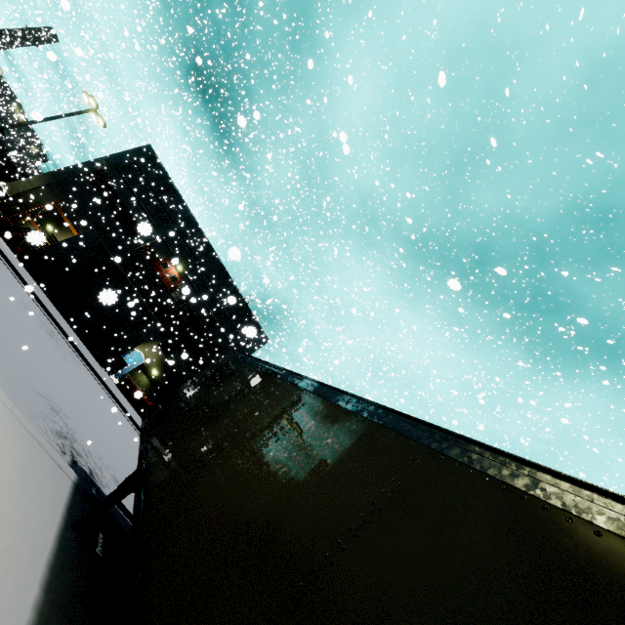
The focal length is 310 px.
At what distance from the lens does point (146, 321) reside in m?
24.7

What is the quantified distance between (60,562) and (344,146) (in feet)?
21.0

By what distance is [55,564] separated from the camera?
3.92m

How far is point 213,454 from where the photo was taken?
4.29 metres

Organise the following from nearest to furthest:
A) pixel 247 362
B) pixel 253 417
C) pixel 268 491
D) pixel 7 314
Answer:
pixel 268 491 < pixel 253 417 < pixel 247 362 < pixel 7 314

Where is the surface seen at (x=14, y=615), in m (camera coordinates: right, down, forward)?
(-2.79, 2.84, 2.92)

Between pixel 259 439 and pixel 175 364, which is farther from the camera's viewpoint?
pixel 175 364

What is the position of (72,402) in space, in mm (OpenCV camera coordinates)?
(-8331, 3139, 10859)

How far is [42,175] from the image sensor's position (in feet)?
91.9

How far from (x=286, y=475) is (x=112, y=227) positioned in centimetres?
3521

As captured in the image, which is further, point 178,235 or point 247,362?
point 178,235

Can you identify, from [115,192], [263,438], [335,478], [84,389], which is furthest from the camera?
[115,192]

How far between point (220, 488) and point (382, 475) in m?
1.97

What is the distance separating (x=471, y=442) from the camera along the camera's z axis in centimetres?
246

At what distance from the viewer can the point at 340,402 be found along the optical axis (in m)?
3.84

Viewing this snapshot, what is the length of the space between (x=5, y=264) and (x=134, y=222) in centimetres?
1635

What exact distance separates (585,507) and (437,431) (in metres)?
1.12

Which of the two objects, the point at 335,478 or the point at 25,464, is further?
the point at 25,464

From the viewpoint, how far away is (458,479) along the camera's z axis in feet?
7.25

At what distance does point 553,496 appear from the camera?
181cm

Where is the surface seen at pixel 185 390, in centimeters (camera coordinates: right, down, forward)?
(-330, 201, 809)

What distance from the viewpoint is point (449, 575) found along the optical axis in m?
1.73

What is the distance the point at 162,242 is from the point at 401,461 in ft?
117
